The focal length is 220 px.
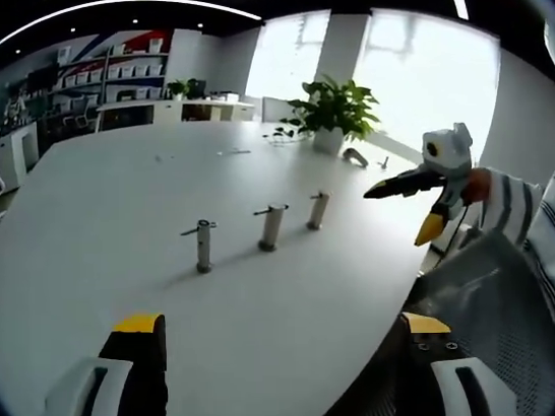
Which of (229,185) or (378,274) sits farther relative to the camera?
(229,185)

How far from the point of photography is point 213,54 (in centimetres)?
426.9

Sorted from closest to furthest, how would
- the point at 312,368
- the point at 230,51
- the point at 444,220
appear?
the point at 312,368, the point at 444,220, the point at 230,51

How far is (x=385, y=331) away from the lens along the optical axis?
194 millimetres

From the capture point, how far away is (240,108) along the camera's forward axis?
3.036 m

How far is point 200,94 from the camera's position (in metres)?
3.229

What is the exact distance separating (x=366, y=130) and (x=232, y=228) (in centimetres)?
82.4

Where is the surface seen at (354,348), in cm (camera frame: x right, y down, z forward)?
(7.8, 14.0, 17.3)

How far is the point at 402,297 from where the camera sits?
245 mm

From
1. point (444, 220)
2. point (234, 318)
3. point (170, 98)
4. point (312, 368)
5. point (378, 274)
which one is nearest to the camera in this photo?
point (312, 368)

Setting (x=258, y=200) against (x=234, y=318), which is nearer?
(x=234, y=318)

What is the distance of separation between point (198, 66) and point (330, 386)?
5.849 meters

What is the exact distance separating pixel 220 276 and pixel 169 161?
1.263ft

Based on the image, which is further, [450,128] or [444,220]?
[450,128]

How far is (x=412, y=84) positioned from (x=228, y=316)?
2718 millimetres

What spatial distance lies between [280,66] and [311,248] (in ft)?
12.703

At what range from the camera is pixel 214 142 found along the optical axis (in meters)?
0.707

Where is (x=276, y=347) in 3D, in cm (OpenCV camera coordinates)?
(0.0, 12.6, 16.5)

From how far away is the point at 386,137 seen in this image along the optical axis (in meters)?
2.183

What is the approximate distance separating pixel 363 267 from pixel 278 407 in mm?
226

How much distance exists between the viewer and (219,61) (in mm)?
4433

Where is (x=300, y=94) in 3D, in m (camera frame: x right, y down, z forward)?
(0.358, -1.798, 3.060)

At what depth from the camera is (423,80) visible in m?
1.675
